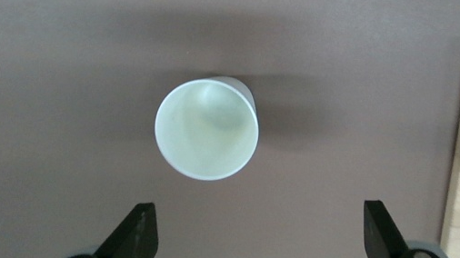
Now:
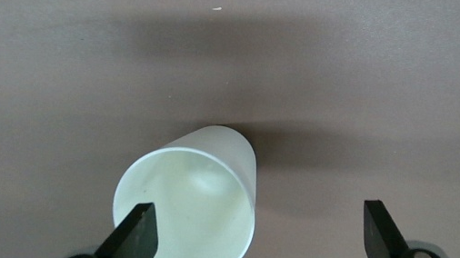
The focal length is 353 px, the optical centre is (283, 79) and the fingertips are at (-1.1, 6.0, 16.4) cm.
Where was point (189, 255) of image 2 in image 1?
[205, 164]
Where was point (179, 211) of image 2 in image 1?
[196, 138]
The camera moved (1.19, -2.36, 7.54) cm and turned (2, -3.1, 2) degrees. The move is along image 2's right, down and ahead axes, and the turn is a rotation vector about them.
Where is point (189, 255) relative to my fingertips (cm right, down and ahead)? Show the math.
Same point in image 1: (205, 164)
Lens distortion: small
Corrected for the turn = (205, 164) rotated by (-2, 3.1, -2) degrees = (227, 179)
Shift in y = 179 - 255 = -76 px
Pixels from centre = 179 - 79 = 100 px
Depth = (focal length * move down - pixels from centre * move ahead) / shift = (353 * (-2.36) - 100 * 7.54) / (-76) = (-833.08 - 754) / (-76) = -1587.08 / (-76) = 20.9 cm
Right of the camera = (x - centre x) * depth / focal length = (189 - 283) * 20.9 / 353 = -5.6 cm
Down from the camera = (y - centre y) * depth / focal length = (255 - 79) * 20.9 / 353 = 10.4 cm
Offset = (right, down, depth) - fingertips = (-5.6, 10.4, 20.9) - (-1.1, 6.0, 16.4) = (-4.5, 4.4, 4.5) cm
Between the fingers? no
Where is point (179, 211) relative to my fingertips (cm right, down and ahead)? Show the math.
Same point in image 1: (196, 138)
Lens distortion: small
Corrected for the turn = (196, 138) rotated by (-2, 3.1, -2) degrees = (218, 153)
Shift in y = 153 - 211 = -58 px
Pixels from centre = 153 - 79 = 74 px
Depth = (focal length * move down - pixels from centre * move ahead) / shift = (353 * (-2.36) - 74 * 7.54) / (-58) = (-833.08 - 557.96) / (-58) = -1391.04 / (-58) = 24.0 cm
Right of the camera = (x - centre x) * depth / focal length = (179 - 283) * 24.0 / 353 = -7.1 cm
Down from the camera = (y - centre y) * depth / focal length = (211 - 79) * 24.0 / 353 = 9.0 cm
Offset = (right, down, depth) - fingertips = (-7.1, 9.0, 24.0) - (-1.1, 6.0, 16.4) = (-6.0, 3.0, 7.6) cm
Between the fingers? no
